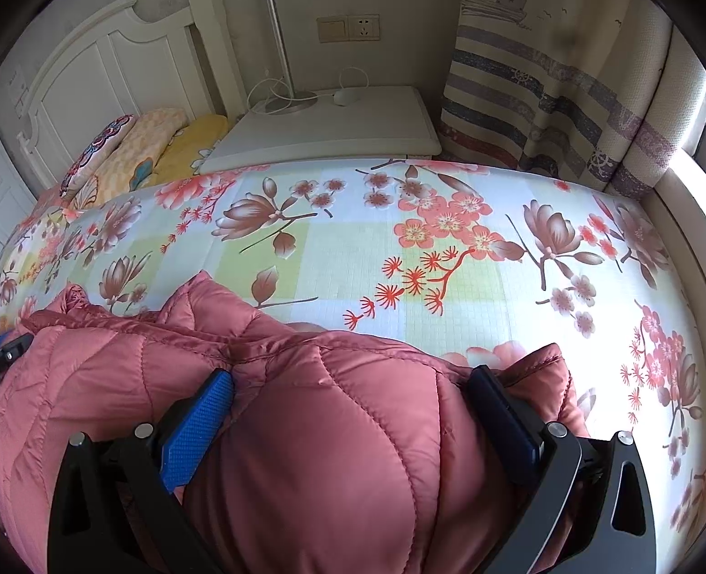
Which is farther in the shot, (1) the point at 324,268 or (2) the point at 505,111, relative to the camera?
(2) the point at 505,111

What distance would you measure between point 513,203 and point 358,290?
0.14 metres

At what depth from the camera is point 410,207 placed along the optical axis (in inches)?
7.12

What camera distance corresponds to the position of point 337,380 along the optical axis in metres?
0.09

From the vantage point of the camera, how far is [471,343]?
130 millimetres

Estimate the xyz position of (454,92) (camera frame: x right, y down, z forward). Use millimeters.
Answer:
(217, -416, 467)

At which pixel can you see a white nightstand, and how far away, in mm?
[341,125], 548 mm

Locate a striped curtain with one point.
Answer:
(554, 93)

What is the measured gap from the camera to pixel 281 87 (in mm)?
686

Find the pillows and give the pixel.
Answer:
[145,138]

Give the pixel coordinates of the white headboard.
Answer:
(91,61)

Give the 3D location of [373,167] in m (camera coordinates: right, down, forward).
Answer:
(0.016, -0.094, 0.207)

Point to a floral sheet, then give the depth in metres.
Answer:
(440, 275), 0.152 metres

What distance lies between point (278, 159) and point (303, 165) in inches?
14.33

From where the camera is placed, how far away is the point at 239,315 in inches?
4.99

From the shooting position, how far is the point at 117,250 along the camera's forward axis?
0.645 ft

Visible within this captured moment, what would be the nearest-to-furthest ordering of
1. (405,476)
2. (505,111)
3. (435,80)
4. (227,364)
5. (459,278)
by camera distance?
1. (405,476)
2. (227,364)
3. (459,278)
4. (505,111)
5. (435,80)

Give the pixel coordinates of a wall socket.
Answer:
[347,27]

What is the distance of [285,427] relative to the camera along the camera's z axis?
75mm

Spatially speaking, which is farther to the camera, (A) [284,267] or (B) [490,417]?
(A) [284,267]

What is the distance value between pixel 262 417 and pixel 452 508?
6.7cm

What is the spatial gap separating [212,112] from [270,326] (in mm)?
967

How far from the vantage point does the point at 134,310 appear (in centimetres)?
15.8
